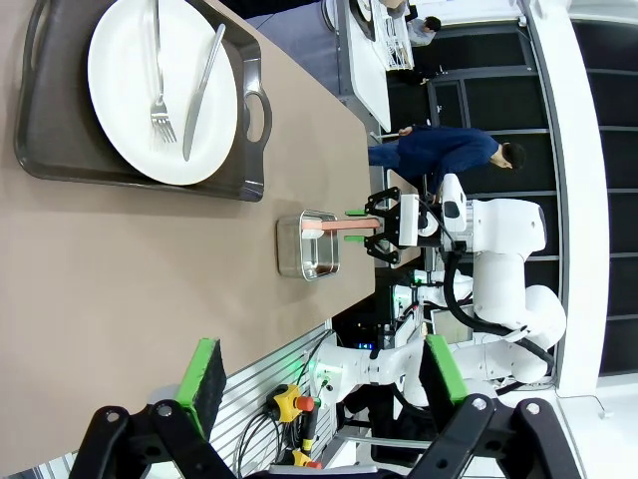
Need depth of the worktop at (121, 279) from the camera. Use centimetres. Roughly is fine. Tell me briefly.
Approximately 34 cm.
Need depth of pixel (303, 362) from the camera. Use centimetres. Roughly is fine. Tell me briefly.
Approximately 105 cm.
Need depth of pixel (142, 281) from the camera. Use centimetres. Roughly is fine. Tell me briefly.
Approximately 37 cm.
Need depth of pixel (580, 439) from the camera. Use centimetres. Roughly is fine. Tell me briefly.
Approximately 255 cm.
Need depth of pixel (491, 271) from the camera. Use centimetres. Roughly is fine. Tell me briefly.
Approximately 55 cm.
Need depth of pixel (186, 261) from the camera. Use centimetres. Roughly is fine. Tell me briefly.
Approximately 44 cm.
